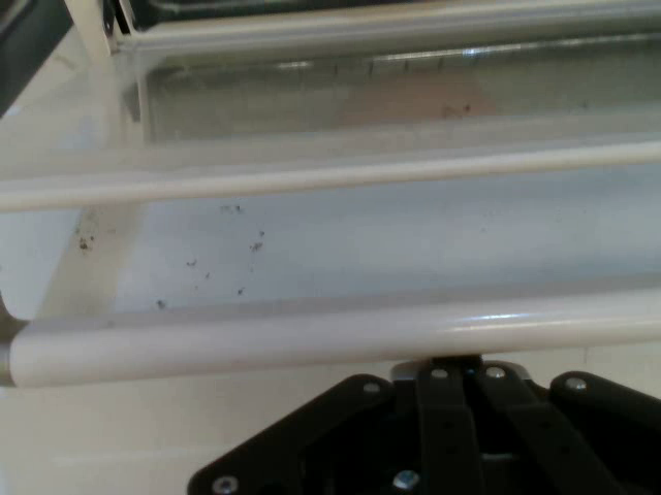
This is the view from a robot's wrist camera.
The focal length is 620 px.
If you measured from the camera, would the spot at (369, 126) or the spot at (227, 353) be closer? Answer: the spot at (227, 353)
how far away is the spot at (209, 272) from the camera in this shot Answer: approximately 33.3 cm
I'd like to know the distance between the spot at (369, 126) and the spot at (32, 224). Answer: approximately 20.5 cm
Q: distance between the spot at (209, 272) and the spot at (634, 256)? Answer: approximately 22.0 cm
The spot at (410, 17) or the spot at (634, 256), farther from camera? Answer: the spot at (410, 17)
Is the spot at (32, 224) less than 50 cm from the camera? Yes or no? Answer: yes
